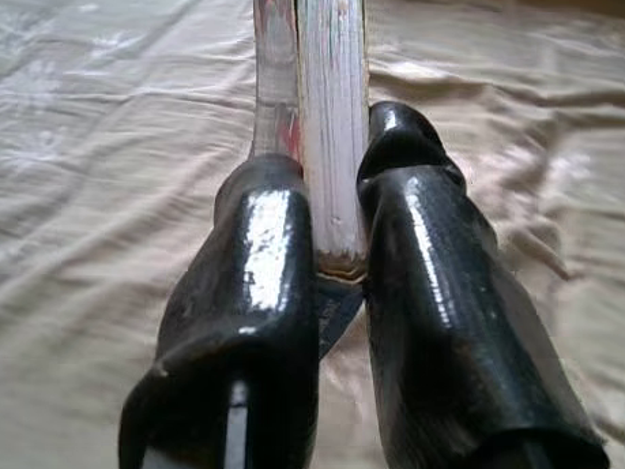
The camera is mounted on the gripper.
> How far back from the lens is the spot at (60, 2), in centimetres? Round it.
66 cm
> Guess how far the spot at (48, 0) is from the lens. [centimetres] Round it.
66 cm
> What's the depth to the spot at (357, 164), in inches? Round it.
3 in
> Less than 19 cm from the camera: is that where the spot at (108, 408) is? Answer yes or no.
No
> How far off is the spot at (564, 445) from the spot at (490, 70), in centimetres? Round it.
59 cm
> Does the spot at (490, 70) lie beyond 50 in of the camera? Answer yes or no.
No
